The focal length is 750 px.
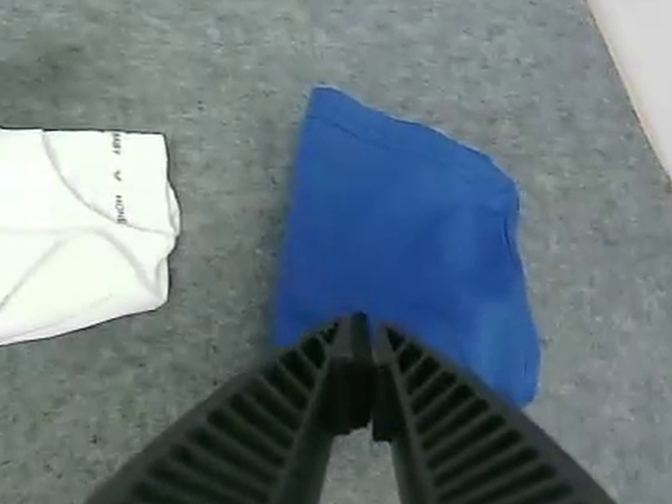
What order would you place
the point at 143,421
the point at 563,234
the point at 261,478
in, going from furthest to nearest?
1. the point at 563,234
2. the point at 143,421
3. the point at 261,478

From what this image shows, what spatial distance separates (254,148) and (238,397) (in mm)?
324

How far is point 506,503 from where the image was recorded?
0.089 meters

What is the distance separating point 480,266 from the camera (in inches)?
16.37

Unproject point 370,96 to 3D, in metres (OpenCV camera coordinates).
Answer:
(0.022, -0.097, 0.466)

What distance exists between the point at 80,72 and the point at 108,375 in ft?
0.529

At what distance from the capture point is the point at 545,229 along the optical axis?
1.554 ft

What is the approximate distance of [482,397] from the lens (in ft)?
0.354

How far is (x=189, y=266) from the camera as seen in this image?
38.5 centimetres

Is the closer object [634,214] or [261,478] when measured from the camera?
[261,478]

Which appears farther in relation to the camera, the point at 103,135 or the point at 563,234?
the point at 563,234

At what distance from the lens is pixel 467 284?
0.406 meters

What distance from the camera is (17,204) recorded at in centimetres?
36.6

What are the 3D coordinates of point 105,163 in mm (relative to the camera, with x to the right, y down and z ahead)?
(-111, -43, 377)

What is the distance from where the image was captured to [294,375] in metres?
0.120

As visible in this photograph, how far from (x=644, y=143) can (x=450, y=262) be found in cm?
22.7

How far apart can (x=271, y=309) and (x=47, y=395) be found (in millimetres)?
107

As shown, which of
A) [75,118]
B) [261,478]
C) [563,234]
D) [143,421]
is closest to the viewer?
[261,478]

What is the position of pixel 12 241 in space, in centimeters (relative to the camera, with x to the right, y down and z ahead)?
(-14.5, -0.5, 35.9)

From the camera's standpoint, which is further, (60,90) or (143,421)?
(60,90)

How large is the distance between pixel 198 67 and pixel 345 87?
0.292ft

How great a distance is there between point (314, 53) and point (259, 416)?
38.4cm

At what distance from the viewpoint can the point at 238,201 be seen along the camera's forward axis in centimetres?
40.7
